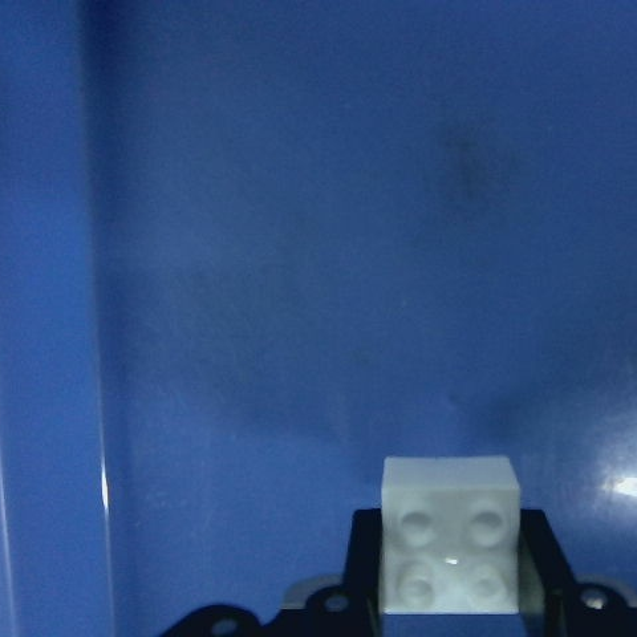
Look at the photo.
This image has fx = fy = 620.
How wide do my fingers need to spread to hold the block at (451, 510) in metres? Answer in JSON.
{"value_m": 0.031}
